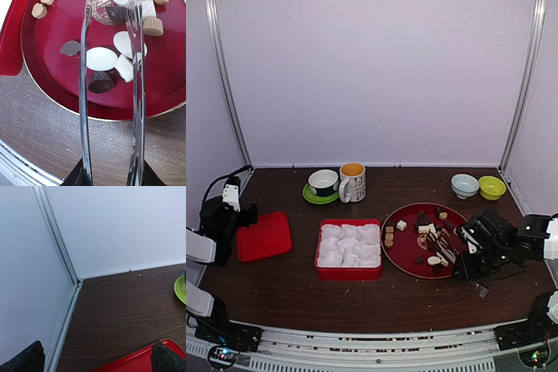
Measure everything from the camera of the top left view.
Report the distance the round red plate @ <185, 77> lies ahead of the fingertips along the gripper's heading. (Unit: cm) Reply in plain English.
The approach-axis offset between the TCP and the round red plate @ <185, 77> is 7.2 cm.
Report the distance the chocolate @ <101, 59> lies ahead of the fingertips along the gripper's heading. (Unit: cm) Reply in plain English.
The approach-axis offset between the TCP and the chocolate @ <101, 59> is 8.3 cm.
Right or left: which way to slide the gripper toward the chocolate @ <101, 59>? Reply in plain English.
The side of the gripper that the chocolate @ <101, 59> is on is the left.
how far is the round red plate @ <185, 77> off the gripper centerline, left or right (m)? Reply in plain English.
The side offset from the fingertips to the round red plate @ <185, 77> works out to 0.088 m to the right.
